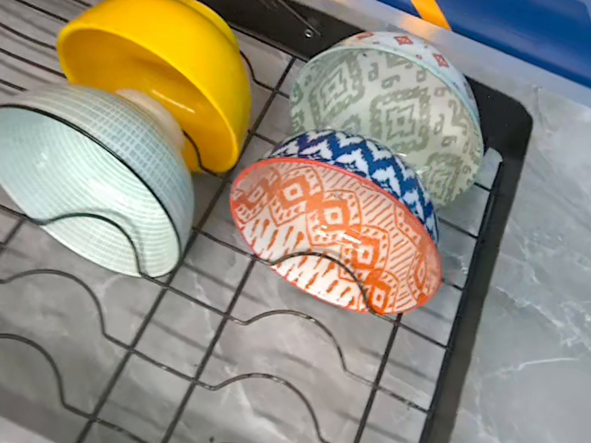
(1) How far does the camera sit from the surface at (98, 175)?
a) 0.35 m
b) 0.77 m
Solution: a) 0.35 m
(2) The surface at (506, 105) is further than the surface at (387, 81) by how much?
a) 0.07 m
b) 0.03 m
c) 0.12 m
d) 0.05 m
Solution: d) 0.05 m
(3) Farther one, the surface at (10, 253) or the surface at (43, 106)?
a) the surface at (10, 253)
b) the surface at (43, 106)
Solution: a) the surface at (10, 253)
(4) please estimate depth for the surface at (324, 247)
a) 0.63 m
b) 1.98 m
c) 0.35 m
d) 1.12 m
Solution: c) 0.35 m
